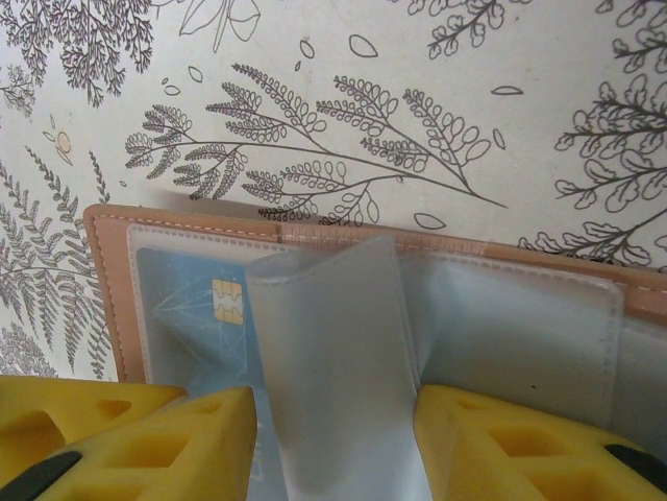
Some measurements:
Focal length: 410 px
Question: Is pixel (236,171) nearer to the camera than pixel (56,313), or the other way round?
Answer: pixel (236,171)

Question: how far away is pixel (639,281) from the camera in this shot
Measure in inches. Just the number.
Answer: 2.6

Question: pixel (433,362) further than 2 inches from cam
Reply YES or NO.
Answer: YES

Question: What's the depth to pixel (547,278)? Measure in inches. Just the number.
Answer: 2.8

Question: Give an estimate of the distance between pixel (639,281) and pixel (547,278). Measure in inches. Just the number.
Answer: 0.5

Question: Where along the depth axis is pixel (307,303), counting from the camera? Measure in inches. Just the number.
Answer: 3.0

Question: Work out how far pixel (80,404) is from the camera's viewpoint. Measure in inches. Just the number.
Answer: 3.4

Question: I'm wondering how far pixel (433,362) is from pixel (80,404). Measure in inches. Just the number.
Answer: 3.0

